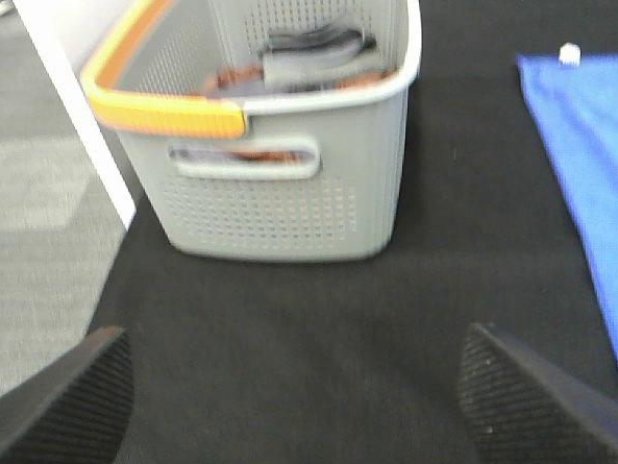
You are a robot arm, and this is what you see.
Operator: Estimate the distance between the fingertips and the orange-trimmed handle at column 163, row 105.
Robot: Approx. 11.3 inches
